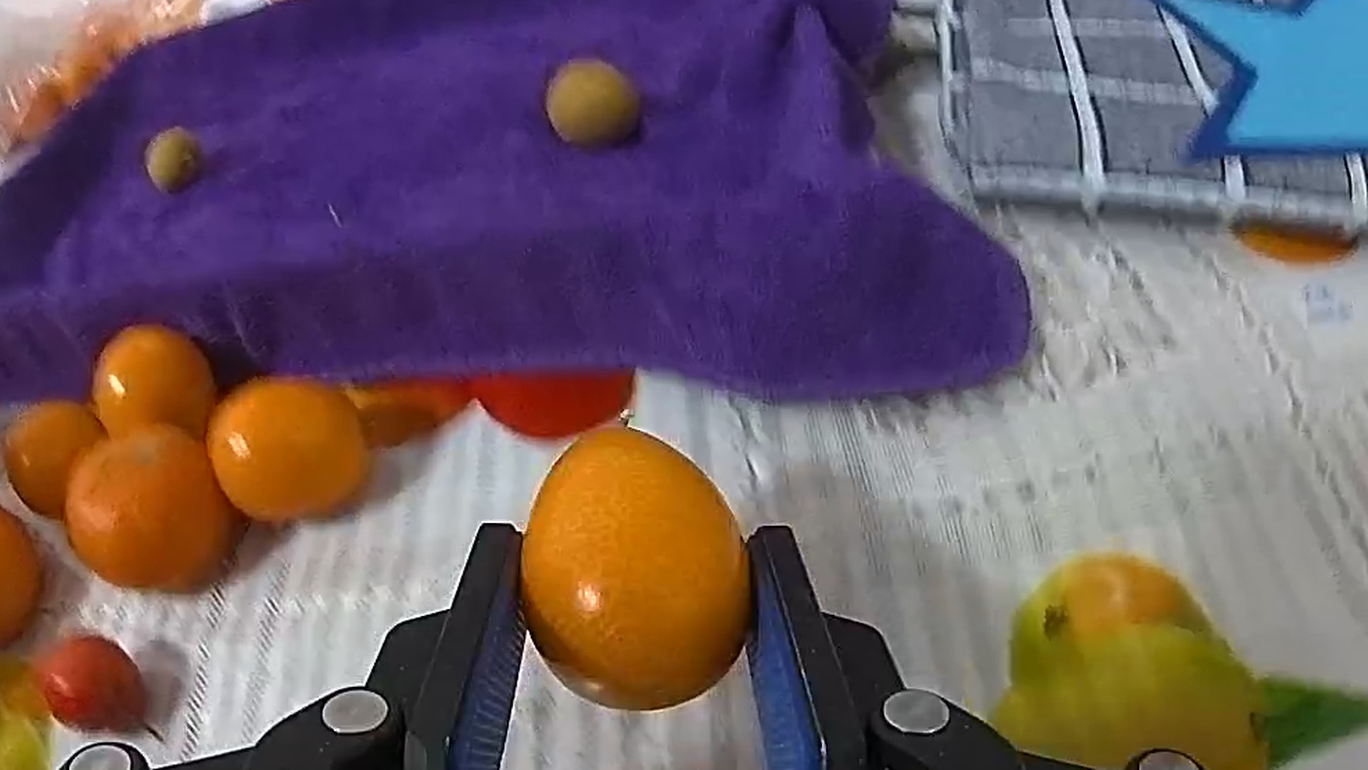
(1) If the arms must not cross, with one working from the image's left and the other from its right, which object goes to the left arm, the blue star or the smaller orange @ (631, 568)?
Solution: the smaller orange
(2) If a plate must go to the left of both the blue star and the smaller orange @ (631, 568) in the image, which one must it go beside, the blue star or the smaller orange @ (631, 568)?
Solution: the smaller orange
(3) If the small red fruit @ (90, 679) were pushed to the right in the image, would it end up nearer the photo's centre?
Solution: yes
